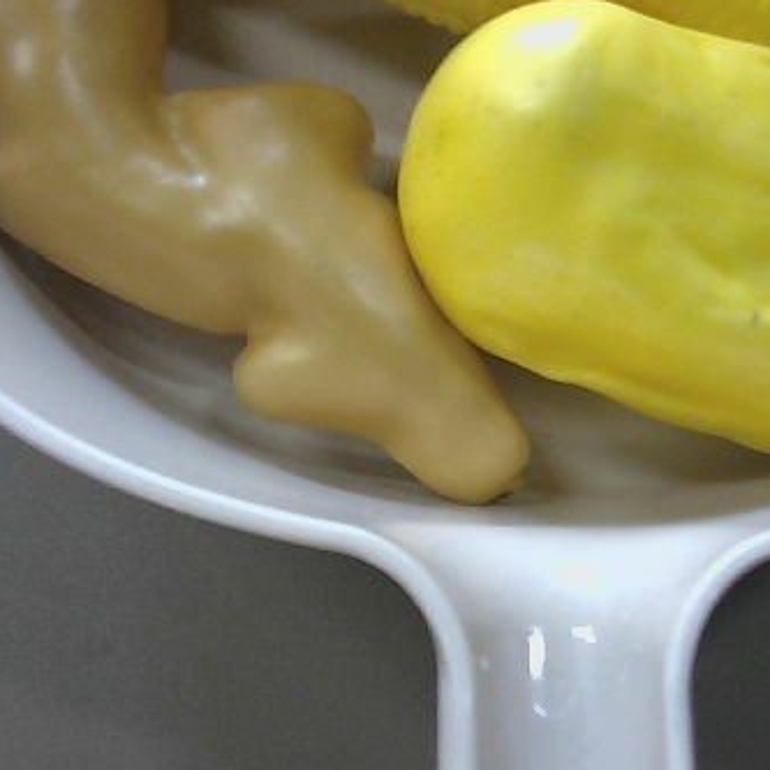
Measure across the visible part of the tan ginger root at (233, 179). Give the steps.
Actual size ≈ 4.6 cm
Edges: (124, 299), (319, 87)
Size in the image = sqrt((319 - 124)^2 + (299 - 87)^2) = 288 px
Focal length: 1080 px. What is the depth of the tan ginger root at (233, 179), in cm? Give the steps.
Depth = focal length * actual size / size in the image = 1080 * 4.6 / 288 = 17.2 cm
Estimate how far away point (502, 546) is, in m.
0.148
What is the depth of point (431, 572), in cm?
13.6
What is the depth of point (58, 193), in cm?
16.3
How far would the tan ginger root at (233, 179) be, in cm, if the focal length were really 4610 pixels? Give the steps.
Depth = focal length * actual size / size in the image = 4610 * 4.6 / 288 = 73.6 cm
